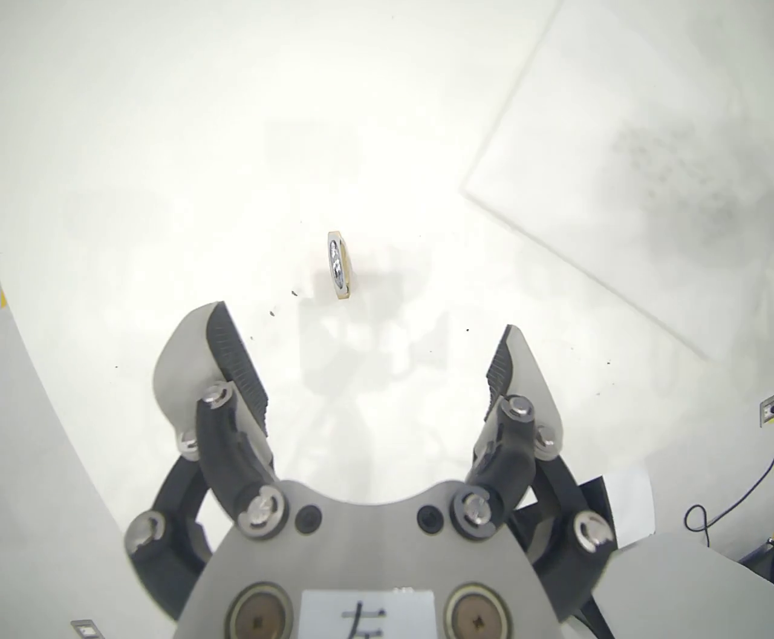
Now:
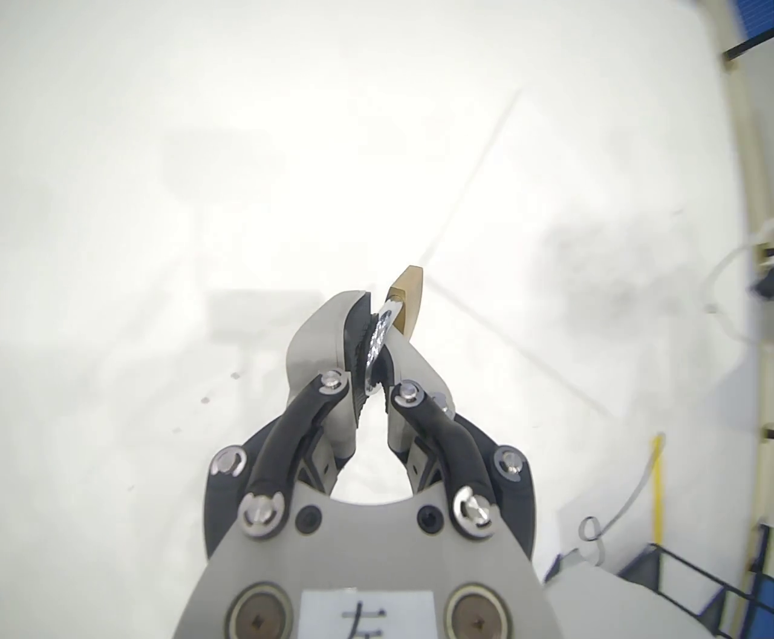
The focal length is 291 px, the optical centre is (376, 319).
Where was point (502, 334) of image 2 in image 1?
[561, 256]
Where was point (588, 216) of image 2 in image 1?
[668, 116]
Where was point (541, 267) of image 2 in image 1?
[609, 177]
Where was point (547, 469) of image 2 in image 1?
[625, 412]
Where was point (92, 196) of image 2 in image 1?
[176, 155]
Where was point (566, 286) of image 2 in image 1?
[644, 199]
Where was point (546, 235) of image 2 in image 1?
[614, 141]
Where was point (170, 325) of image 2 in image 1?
[240, 255]
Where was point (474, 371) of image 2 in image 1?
[527, 297]
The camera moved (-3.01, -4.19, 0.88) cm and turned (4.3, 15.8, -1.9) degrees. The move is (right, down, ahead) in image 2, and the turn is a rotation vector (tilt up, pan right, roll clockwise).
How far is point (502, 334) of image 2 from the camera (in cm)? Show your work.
Same point in image 1: (561, 256)
Lens distortion: small
With the camera's turn undone = (561, 256) rotated by (-4.3, -15.8, 1.9) degrees = (463, 289)
Parallax in y = 289 - 334 = -45 px
Pixels from centre = 289 - 319 = -30 px
Depth = (focal length * move down - pixels from centre * move ahead) / parallax = (291 * (-4.19) - (-30) * 0.88) / (-45) = (-1219.29 - (-26.4)) / (-45) = -1192.89 / (-45) = 26.5 cm
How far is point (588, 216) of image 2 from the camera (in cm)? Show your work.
Same point in image 1: (668, 116)
Lens distortion: too large to triangulate
Depth: about 28.0 cm
